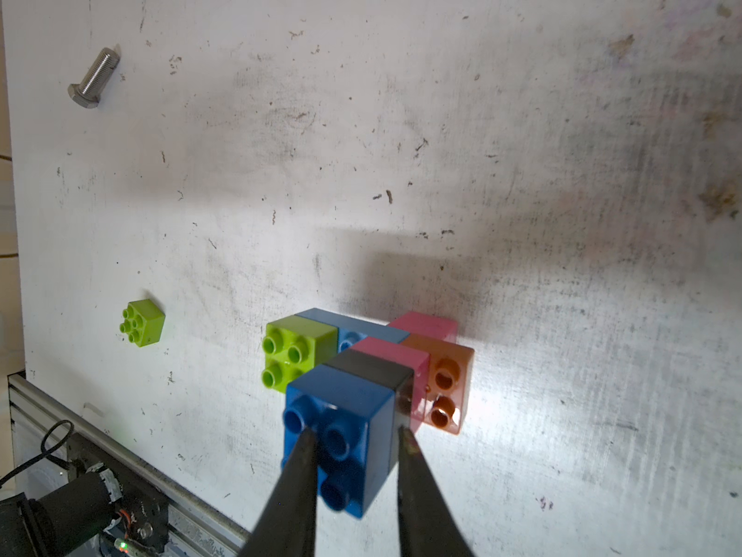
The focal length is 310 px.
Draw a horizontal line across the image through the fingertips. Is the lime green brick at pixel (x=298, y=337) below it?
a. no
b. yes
a.
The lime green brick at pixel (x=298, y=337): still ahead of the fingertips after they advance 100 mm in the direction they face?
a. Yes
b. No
b.
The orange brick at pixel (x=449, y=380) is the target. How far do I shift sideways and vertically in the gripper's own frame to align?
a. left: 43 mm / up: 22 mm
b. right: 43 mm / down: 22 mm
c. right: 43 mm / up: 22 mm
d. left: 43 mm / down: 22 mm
b.
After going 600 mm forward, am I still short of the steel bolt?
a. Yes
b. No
b.
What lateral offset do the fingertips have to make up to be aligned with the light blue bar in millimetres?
Left: 7 mm.
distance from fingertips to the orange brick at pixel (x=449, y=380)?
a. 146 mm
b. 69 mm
b.
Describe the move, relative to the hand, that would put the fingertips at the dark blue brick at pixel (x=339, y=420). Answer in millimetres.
Left: 6 mm / up: 5 mm / forward: 5 mm.
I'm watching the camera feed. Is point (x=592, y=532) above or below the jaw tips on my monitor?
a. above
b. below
b.
